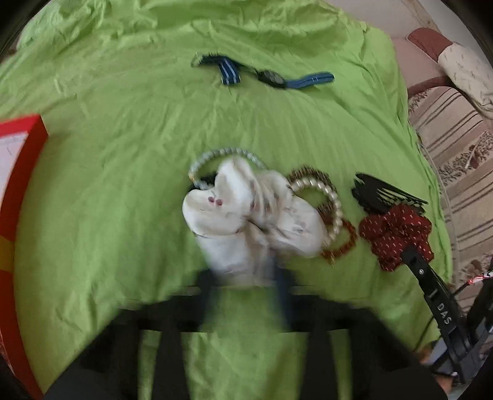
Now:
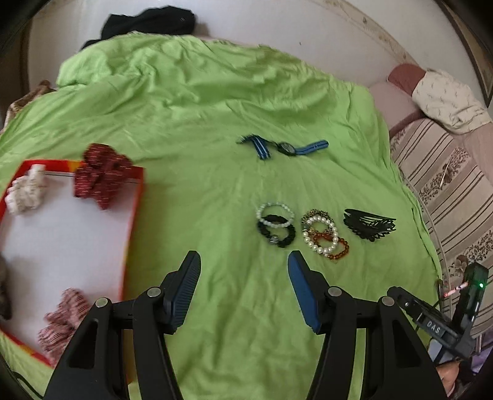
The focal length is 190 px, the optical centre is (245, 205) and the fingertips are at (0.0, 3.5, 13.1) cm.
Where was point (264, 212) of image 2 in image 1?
[208, 167]
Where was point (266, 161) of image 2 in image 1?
[233, 88]
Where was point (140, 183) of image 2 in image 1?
[29, 138]
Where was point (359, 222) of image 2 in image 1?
[375, 197]
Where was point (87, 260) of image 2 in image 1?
out of view
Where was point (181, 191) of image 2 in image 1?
[79, 139]
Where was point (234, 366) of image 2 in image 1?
out of view
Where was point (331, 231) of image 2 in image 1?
[331, 207]
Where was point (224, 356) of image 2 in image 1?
out of view
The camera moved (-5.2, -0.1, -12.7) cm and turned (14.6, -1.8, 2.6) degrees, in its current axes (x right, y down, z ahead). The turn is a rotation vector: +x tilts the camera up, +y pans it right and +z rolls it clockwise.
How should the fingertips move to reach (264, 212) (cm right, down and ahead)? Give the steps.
Same point in image 1: (208, 167)
Lens distortion: small
Without the rotation = (208, 167) rotated by (-14.6, 1.8, -2.6) degrees = (214, 218)
Disparity in x = 214 - 264 = -50 px
Pixels from centre = 214 - 245 = -31 px
Depth = (focal length × move right - pixels from centre × move ahead) / disparity = (190 × (-5.2) - (-31) × (-12.7)) / (-50) = (-988 - 393.7) / (-50) = -1381.7 / (-50) = 27.6 cm
Right of the camera = (x - centre x) × depth / focal length = (264 - 245) × 27.6 / 190 = 2.8 cm
Down from the camera = (y - centre y) × depth / focal length = (212 - 205) × 27.6 / 190 = 1.0 cm
Offset = (right, down, depth) - fingertips = (2.8, 1.0, 27.6) - (0.0, 3.5, 13.1) = (2.8, -2.5, 14.5) cm
Would closing now pinch that exact spot? no
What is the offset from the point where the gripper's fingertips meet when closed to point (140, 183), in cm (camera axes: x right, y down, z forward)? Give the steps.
Same point in image 1: (29, 138)
Lens distortion: too large to triangulate
Estimated depth ≈ 21.0 cm
Right of the camera ≈ -13.1 cm
Down from the camera ≈ -2.8 cm
Offset = (right, down, depth) - fingertips = (-13.1, -2.8, 21.0) - (0.0, 3.5, 13.1) = (-13.1, -6.3, 7.9) cm
Would closing now pinch that exact spot? no
